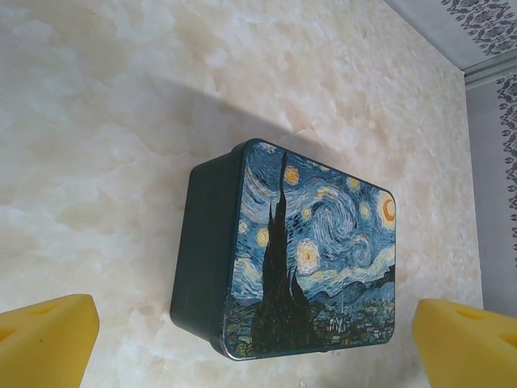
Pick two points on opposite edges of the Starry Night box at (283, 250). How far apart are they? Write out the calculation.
Real size: about 12.8 cm
Endpoints: (282, 354), (284, 148)
Size in the image = sqrt((284 - 282)^2 + (354 - 148)^2) = 206 px
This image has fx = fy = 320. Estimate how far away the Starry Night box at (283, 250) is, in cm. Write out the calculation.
Distance from the camera = focal length * real size / size in the image = 320 * 12.8 / 206 = 19.9 cm
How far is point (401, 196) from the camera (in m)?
0.447
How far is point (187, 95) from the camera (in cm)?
25.5
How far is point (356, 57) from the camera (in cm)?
41.7
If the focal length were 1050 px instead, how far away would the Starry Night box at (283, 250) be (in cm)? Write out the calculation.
Distance from the camera = focal length * real size / size in the image = 1050 * 12.8 / 206 = 65.2 cm
